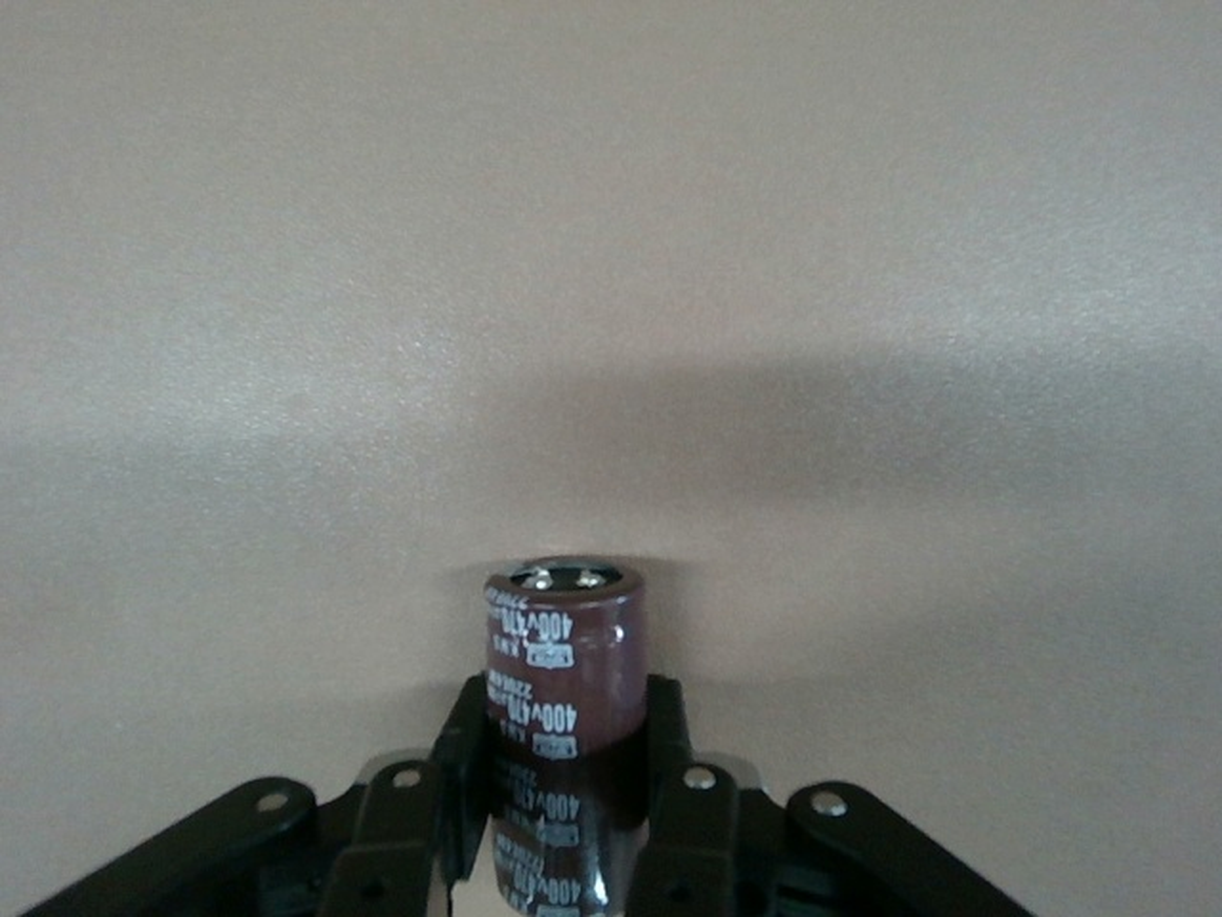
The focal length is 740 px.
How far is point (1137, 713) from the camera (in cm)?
15.9
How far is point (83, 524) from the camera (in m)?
0.161
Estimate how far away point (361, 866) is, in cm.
8.9
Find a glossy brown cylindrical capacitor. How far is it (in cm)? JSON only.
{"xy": [566, 616], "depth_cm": 13.0}
